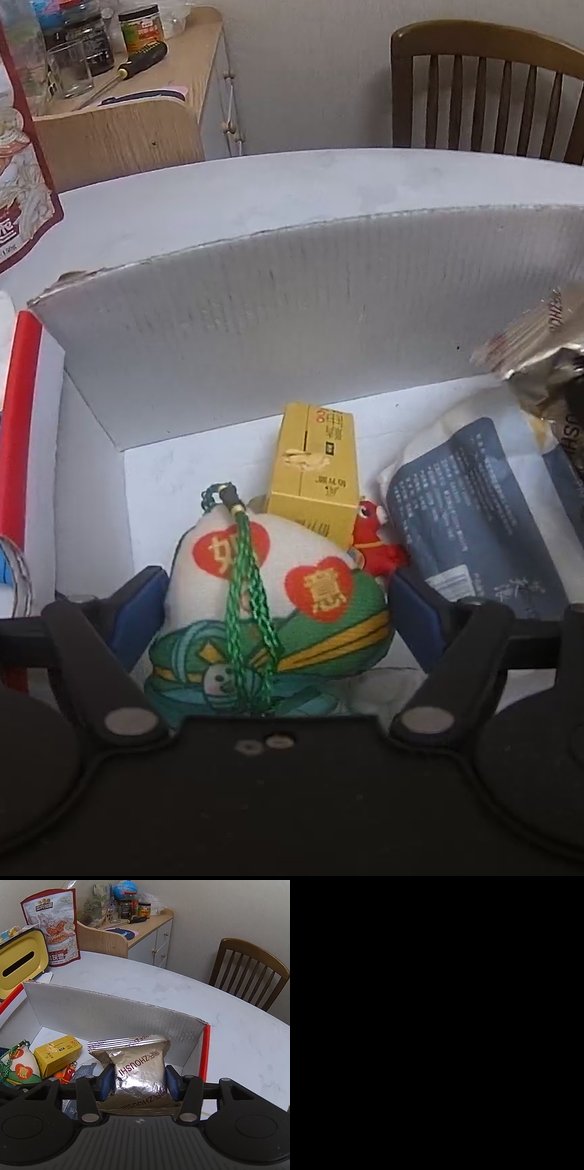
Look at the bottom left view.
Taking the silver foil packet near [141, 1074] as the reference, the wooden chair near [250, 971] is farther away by 670 mm.
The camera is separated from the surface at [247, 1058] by 275 mm.
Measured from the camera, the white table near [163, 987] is 383 mm away.
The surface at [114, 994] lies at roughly 356 mm from the camera.
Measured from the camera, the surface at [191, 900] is 718 mm away.
